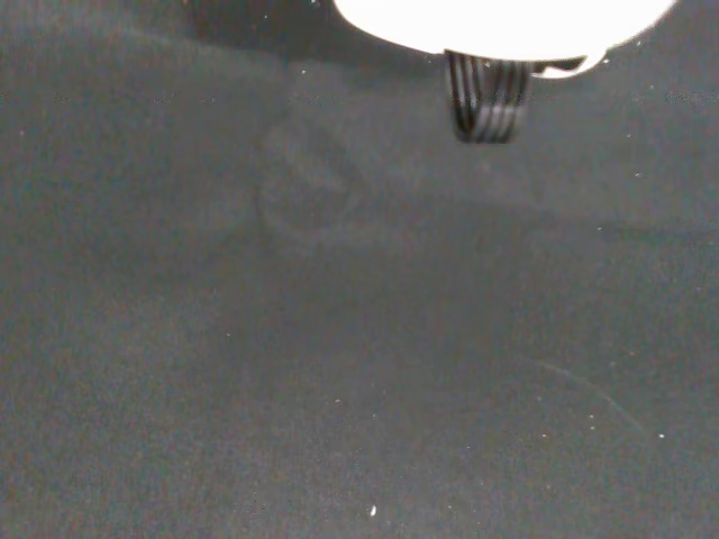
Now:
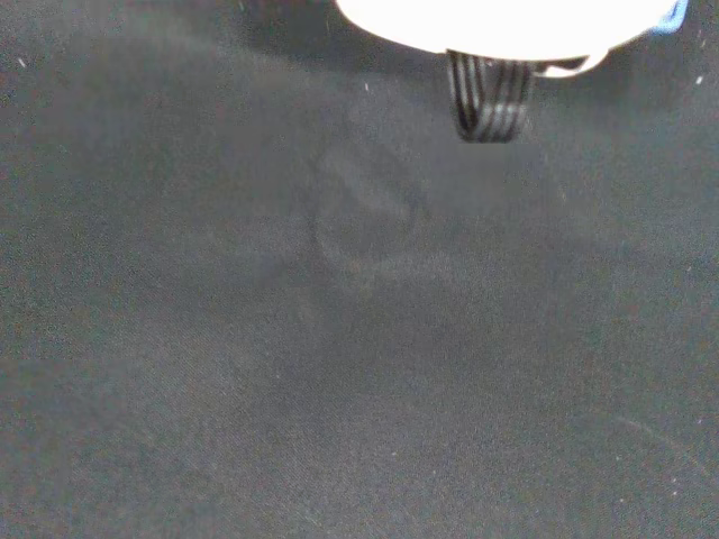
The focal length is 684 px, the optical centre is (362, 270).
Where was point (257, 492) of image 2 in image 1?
[212, 441]
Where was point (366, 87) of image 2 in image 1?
[303, 72]
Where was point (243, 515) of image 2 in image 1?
[199, 462]
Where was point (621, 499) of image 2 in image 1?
[544, 434]
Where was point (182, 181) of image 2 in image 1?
[134, 160]
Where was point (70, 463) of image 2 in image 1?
[36, 420]
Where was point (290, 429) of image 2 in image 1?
[241, 383]
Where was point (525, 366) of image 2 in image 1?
[454, 320]
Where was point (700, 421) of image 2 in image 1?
[613, 364]
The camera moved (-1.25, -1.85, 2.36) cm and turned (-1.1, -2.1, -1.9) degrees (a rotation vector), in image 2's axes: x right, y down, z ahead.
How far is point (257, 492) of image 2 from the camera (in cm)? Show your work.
Match in image 1: (212, 441)
Lens distortion: small
Without the rotation = (212, 441) rotated by (1.1, 2.1, 1.9) degrees = (233, 421)
Parallax in y = 421 − 492 = -71 px
Pixels from centre = 421 − 270 = 151 px
Depth = (focal length × move down − pixels from centre × move ahead) / parallax = (684 × (-1.85) − 151 × 2.36) / (-71) = (-1265.4 − 356.36) / (-71) = -1621.76 / (-71) = 22.8 cm
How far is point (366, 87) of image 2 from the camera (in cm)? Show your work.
Match in image 1: (303, 72)
Lens distortion: small
Without the rotation = (303, 72) rotated by (1.1, 2.1, 1.9) degrees = (335, 57)
Parallax in x = 335 − 366 = -31 px
Pixels from centre = 335 − 362 = -27 px
Depth = (focal length × move right − pixels from centre × move ahead) / parallax = (684 × (-1.25) − (-27) × 2.36) / (-31) = (-855 − (-63.72)) / (-31) = -791.28 / (-31) = 25.5 cm
